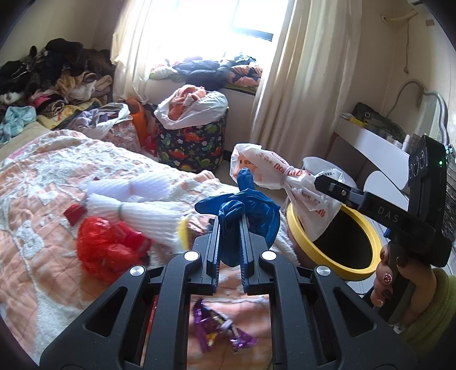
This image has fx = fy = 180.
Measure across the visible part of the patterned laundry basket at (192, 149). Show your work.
True size ≈ 48.1 cm
Opposite edges: (157, 143), (224, 140)
Apparent size = sqrt((224 - 157)^2 + (143 - 140)^2) = 67 px
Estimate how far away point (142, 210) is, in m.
0.18
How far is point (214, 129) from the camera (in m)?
1.09
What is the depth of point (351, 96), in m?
1.01
